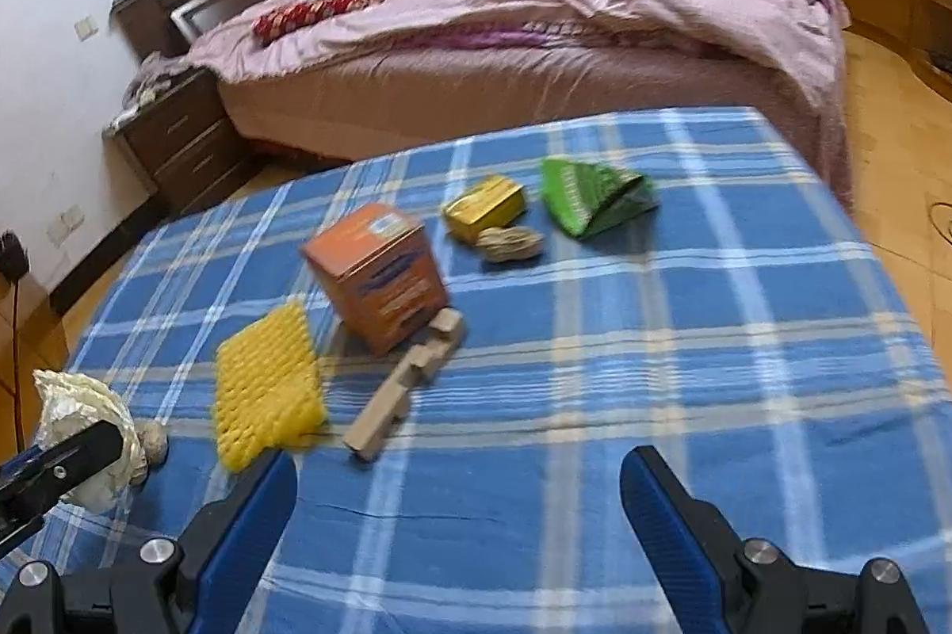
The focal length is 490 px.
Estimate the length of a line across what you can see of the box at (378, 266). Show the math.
Real size ≈ 6.2 cm
Edges: (345, 217), (419, 328)
Apparent size = √((419 − 345)² + (328 − 217)²) = 133 px
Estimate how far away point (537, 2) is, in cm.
73.5
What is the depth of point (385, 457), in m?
0.190
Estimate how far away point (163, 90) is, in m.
1.408
